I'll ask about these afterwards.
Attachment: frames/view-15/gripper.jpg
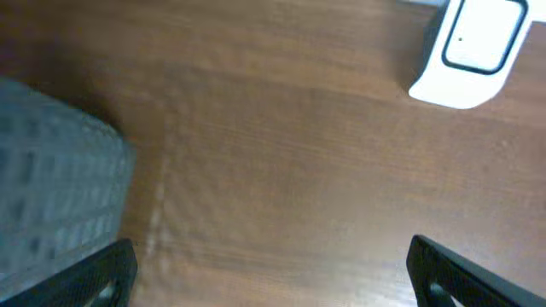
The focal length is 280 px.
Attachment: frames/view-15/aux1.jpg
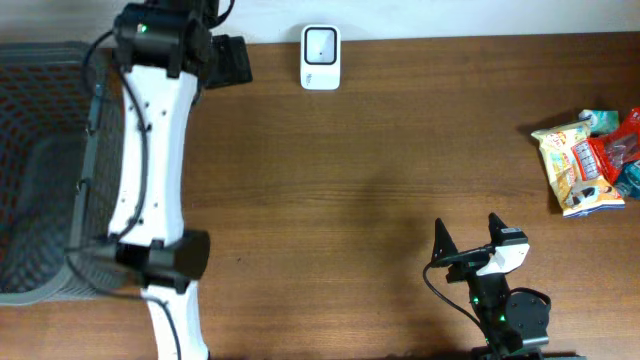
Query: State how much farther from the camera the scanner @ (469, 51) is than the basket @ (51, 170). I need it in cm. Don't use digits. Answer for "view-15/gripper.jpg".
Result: seven centimetres
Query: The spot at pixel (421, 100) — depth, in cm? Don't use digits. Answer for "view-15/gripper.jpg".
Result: thirty-eight centimetres
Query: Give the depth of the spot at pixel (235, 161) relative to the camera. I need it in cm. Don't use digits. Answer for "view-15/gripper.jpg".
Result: thirty-nine centimetres
